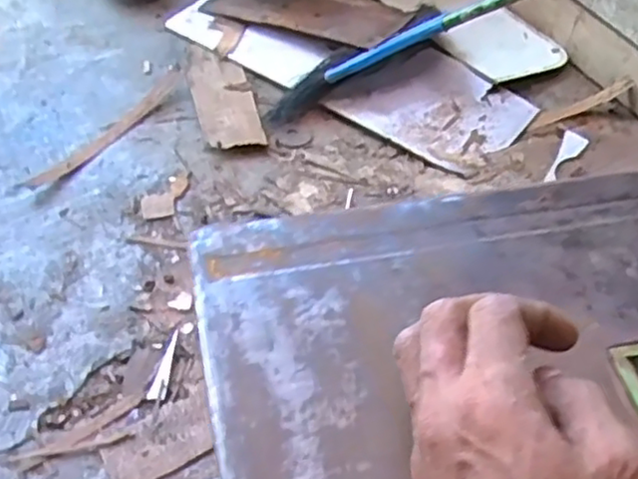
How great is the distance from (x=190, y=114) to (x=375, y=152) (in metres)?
0.275

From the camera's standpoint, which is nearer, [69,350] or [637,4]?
[69,350]

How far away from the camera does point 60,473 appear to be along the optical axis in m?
0.672

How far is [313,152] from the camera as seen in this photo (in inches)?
38.14

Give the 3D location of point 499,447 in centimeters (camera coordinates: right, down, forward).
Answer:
(6.4, 7.3, 24.3)

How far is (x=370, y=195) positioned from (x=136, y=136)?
34.6 centimetres

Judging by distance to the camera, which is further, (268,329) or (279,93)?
(279,93)

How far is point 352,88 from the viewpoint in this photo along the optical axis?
3.384 ft

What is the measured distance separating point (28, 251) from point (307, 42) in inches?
20.17

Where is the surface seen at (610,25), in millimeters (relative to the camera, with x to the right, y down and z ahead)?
(432, -317, 1021)

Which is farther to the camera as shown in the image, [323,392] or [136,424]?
[136,424]

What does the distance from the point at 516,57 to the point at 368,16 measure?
0.241 meters

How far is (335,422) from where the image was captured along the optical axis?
324 millimetres

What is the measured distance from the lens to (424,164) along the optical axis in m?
0.944

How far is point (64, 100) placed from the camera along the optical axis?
102.2cm

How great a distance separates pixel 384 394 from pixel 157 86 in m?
0.824

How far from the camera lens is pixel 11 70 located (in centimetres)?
106.4

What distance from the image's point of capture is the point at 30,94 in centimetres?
103.1

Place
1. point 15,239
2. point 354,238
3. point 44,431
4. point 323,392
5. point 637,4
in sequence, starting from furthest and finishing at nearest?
point 637,4
point 15,239
point 44,431
point 354,238
point 323,392

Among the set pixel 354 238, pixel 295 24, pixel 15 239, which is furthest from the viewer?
pixel 295 24

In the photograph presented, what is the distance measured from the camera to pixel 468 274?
378mm

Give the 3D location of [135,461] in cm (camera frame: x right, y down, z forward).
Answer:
(-18.2, 21.9, 68.1)

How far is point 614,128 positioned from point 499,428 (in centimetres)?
88.5
